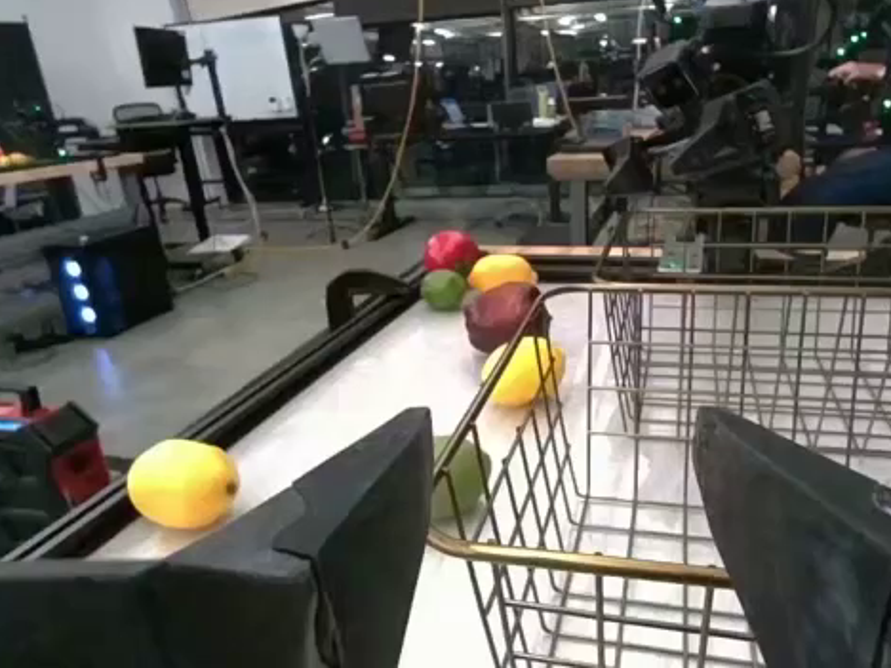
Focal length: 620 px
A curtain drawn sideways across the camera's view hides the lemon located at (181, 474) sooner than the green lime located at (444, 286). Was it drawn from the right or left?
left
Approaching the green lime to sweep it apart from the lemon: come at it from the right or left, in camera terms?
left
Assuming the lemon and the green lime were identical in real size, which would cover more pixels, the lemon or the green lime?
the lemon
